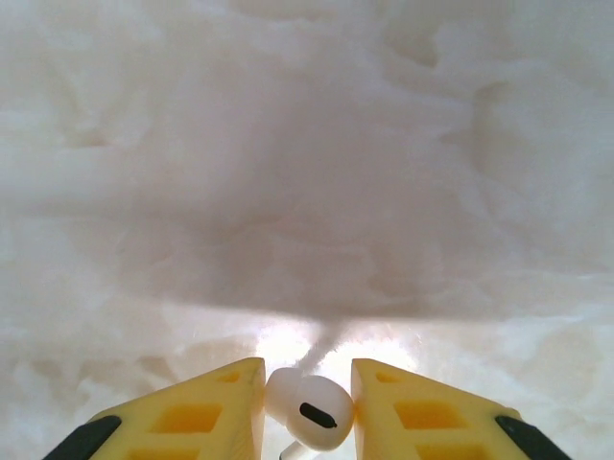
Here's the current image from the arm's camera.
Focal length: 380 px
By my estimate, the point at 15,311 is 0.116 m from the camera.
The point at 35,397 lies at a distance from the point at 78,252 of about 0.057 m.
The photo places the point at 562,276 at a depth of 0.102 m.
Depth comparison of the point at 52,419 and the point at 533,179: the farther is the point at 52,419.
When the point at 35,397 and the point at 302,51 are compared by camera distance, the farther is the point at 35,397.
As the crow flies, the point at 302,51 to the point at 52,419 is 0.141 m.
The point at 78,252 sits 0.109 m from the camera.
